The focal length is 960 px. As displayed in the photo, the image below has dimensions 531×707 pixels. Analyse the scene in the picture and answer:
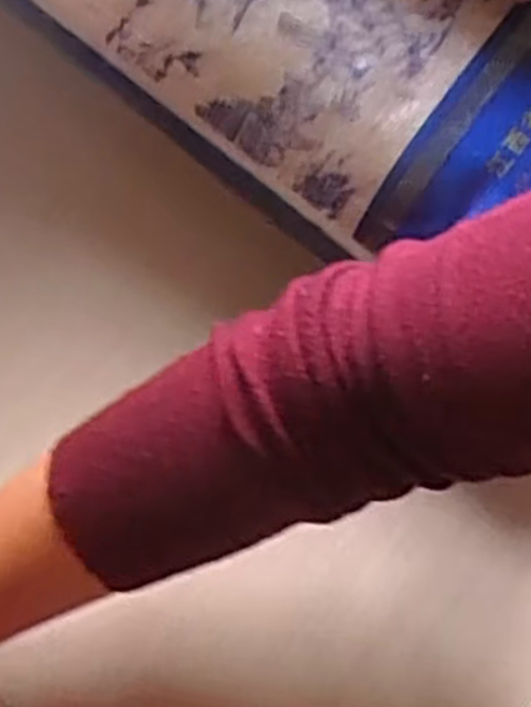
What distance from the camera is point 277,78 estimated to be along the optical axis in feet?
1.258

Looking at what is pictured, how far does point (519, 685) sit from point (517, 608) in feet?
0.094

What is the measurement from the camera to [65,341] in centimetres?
48.4

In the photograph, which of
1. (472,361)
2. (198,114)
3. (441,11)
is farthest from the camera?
(198,114)

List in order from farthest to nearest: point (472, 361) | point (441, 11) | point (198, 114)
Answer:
point (198, 114) > point (441, 11) > point (472, 361)

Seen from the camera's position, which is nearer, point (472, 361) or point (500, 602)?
point (472, 361)

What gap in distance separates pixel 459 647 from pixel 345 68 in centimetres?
24.4

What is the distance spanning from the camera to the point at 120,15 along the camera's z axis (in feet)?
1.365

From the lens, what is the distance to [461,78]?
0.359 metres

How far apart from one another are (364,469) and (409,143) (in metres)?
0.130

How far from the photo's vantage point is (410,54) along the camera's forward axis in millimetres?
364

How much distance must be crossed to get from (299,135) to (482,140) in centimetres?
7.7

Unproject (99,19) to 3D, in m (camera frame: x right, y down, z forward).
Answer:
(-0.075, -0.150, 0.423)

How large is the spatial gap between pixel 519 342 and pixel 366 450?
0.082 metres

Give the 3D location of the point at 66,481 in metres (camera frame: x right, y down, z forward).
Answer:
(-0.067, 0.042, 0.347)

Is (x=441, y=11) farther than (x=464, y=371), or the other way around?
(x=441, y=11)

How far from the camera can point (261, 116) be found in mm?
396

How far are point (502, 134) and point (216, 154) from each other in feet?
0.441

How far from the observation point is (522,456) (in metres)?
0.293

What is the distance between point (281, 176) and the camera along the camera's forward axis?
40.5 cm

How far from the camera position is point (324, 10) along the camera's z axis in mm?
373

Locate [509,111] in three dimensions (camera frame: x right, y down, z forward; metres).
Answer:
(0.094, -0.093, 0.356)
